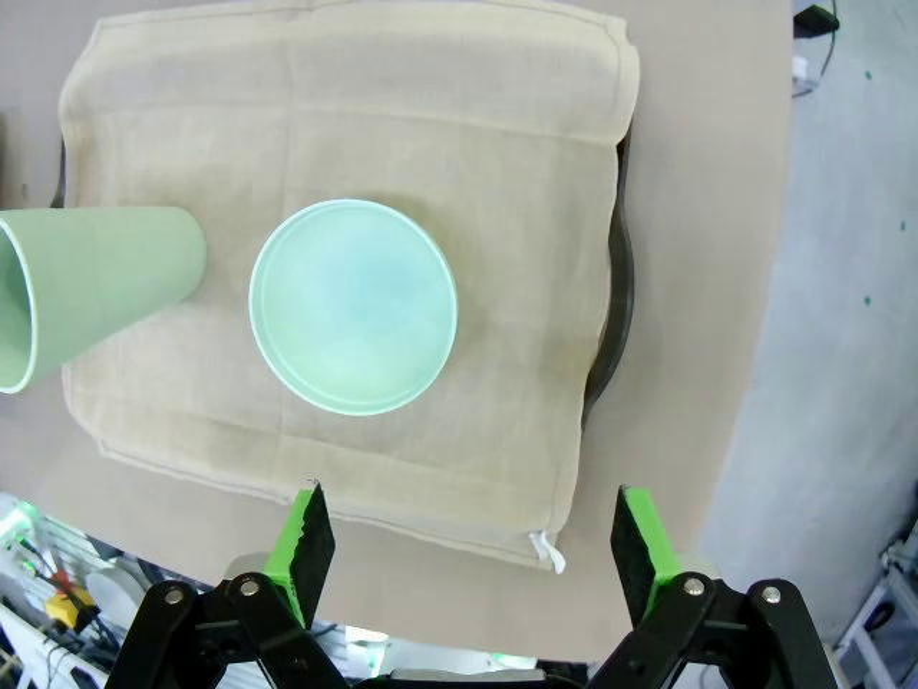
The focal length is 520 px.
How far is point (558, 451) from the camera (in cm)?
31.0
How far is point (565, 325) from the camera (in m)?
0.30
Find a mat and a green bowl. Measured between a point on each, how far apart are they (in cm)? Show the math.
Mat: at (432, 116), depth: about 27.4 cm
Green bowl: at (355, 305), depth: about 29.6 cm
Difference across the image: about 11.5 cm
Depth difference = 29.6 - 27.4 = 2.2 cm
Distance = sqrt(difference across the image^2 + depth difference^2) = sqrt(11.5^2 + 2.2^2) = 11.7 cm
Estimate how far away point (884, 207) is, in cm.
100.2
